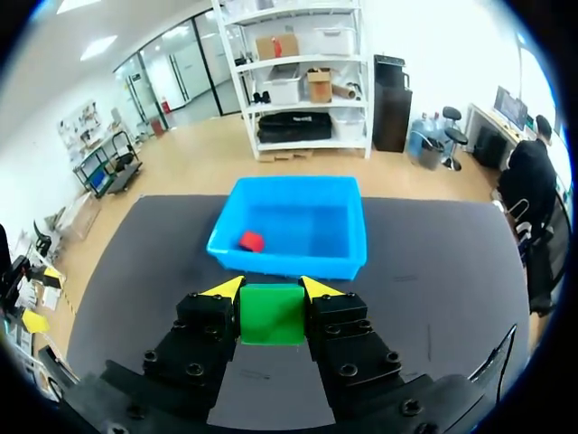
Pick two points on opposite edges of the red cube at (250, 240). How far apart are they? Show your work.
Actual size ≈ 4.1 cm
Edge pixels: (241, 237), (264, 245)
Size in pixels = √((264 - 241)² + (245 - 237)²) = 24 px
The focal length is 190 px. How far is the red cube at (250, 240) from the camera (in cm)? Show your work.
Distance from the camera = focal length × actual size / size in pixels = 190 × 4.1 / 24 = 32.5 cm
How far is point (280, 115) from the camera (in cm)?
177.0
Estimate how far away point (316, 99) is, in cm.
131.4
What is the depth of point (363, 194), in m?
1.363
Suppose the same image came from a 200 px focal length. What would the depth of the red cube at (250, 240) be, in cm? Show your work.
Distance from the camera = focal length × actual size / size in pixels = 200 × 4.1 / 24 = 34.2 cm
